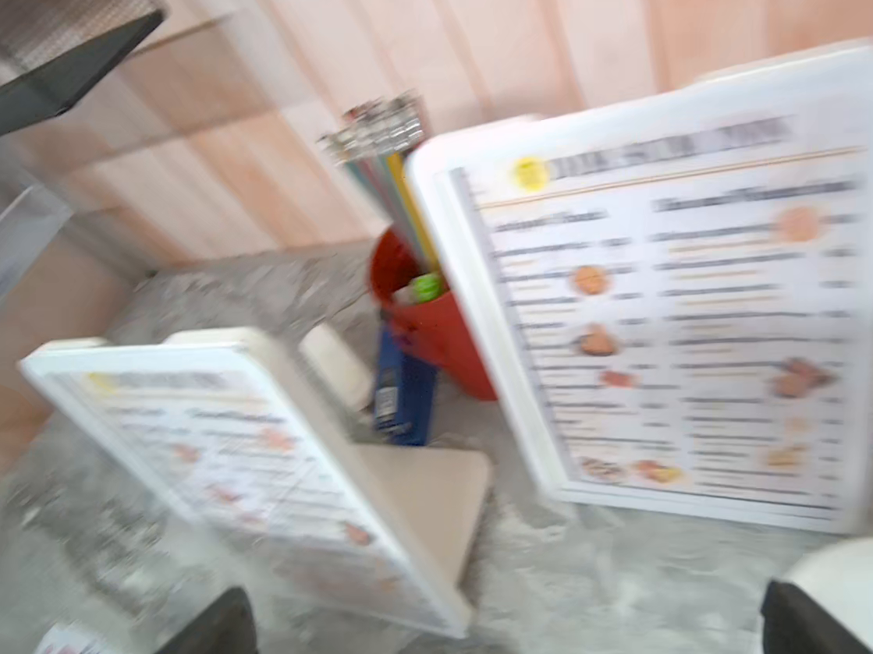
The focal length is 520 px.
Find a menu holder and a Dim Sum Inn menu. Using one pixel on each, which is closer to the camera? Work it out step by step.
Menu holder: at (349, 518), depth ≈ 25.8 cm
Dim Sum Inn menu: at (671, 236), depth ≈ 20.2 cm
Compare the depths: 20.2 < 25.8
Closer to the camera: Dim Sum Inn menu
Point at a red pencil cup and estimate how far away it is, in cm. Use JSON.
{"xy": [431, 334], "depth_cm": 33.5}
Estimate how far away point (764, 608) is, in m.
0.096
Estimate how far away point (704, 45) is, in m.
0.356
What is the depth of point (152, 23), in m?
0.385
